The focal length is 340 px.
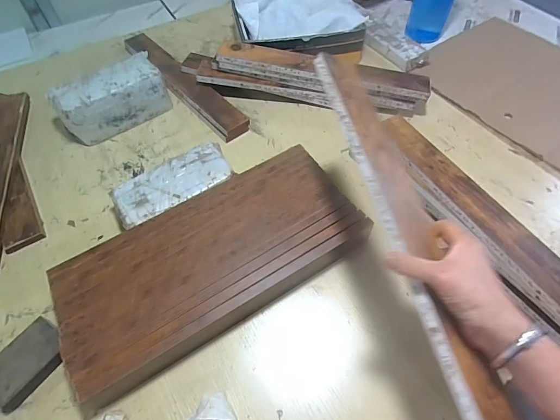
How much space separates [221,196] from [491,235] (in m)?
0.419

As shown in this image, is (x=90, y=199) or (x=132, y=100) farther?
(x=132, y=100)

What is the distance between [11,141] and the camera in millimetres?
704

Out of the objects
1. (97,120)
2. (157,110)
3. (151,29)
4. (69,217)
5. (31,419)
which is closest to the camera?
(31,419)

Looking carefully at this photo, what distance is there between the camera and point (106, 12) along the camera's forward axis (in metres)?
1.089

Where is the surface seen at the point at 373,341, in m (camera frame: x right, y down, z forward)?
(0.137, 0.194, 0.501)

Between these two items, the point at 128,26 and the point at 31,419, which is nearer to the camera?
the point at 31,419

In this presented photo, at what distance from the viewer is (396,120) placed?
24.86 inches

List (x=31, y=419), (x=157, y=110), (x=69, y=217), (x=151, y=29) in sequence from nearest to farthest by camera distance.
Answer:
(x=31, y=419), (x=69, y=217), (x=157, y=110), (x=151, y=29)

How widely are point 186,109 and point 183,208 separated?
0.325 m

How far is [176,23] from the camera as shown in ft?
3.367

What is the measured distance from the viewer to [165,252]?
0.518m

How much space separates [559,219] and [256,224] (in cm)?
54.5

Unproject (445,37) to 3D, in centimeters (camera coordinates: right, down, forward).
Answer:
(49.1, -51.4, 101.6)

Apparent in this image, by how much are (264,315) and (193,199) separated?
0.736 ft

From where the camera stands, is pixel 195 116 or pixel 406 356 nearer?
pixel 406 356

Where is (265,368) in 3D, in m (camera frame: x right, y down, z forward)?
(-0.020, 0.224, 0.483)

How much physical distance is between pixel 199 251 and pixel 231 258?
0.052 m

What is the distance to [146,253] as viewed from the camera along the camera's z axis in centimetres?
51.6

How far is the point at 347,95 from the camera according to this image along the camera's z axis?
0.436 meters

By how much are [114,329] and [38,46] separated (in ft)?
3.006

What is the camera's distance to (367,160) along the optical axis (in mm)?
385

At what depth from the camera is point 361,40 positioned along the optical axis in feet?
2.757
